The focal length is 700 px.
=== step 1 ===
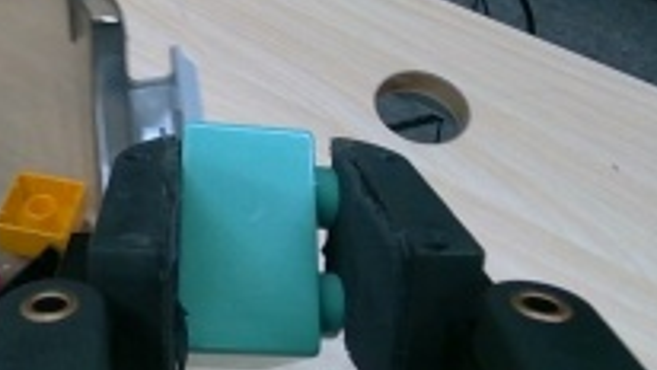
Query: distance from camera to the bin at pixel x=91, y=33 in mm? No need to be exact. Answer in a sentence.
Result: The depth is 205mm.
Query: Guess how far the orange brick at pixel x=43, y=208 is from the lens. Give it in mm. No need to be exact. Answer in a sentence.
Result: The orange brick at pixel x=43, y=208 sits about 285mm away.
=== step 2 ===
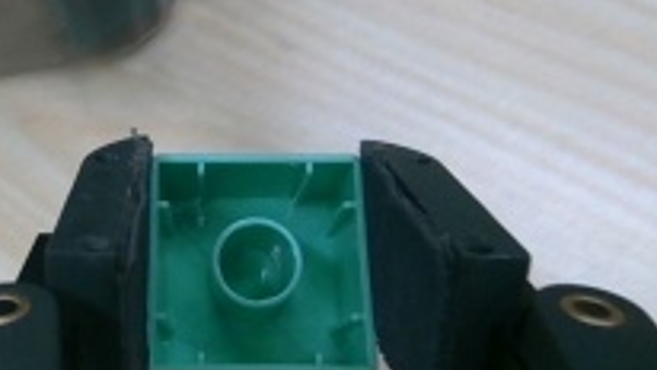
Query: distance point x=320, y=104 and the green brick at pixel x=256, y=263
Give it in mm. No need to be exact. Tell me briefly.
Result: Close to 97mm.
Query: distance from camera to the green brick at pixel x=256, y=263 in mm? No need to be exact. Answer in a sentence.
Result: That's 97mm.
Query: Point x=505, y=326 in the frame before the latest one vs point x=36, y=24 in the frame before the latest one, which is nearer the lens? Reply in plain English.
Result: Point x=505, y=326 in the frame before the latest one, I think.
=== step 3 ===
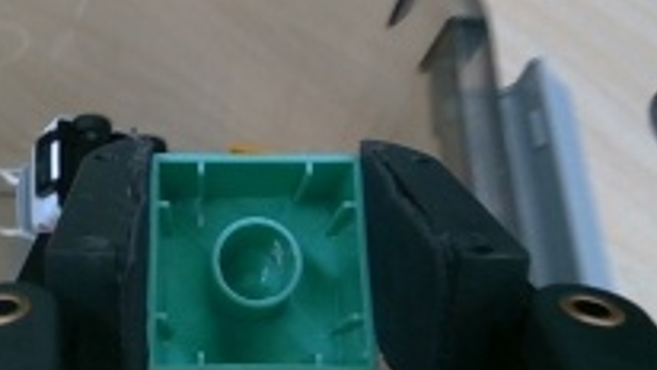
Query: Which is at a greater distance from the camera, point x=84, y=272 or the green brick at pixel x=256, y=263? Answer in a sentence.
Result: My answer is the green brick at pixel x=256, y=263.
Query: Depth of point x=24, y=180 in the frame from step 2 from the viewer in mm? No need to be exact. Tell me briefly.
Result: Looks like 172mm.
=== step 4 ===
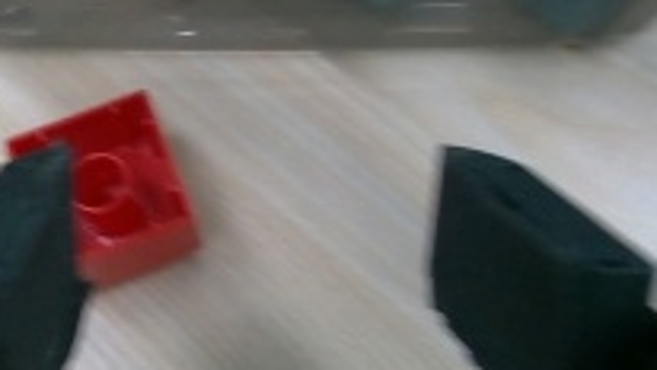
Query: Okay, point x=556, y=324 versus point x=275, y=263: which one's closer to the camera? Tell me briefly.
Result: Should be point x=556, y=324.
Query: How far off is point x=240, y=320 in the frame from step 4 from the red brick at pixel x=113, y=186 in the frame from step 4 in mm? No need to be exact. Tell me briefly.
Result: About 39mm apart.
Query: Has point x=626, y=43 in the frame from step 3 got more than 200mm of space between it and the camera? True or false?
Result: True.
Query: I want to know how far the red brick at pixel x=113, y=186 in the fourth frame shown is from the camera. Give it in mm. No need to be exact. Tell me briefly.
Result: Approximately 139mm.
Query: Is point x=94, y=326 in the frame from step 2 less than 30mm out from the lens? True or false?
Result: False.
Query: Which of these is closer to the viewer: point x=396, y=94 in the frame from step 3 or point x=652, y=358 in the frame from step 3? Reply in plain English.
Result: Point x=652, y=358 in the frame from step 3, by the look of it.
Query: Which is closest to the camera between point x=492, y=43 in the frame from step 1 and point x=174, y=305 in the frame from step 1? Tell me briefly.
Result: point x=174, y=305 in the frame from step 1
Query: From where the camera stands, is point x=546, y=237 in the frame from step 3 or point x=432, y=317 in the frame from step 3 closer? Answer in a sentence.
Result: Point x=432, y=317 in the frame from step 3 sits closer.
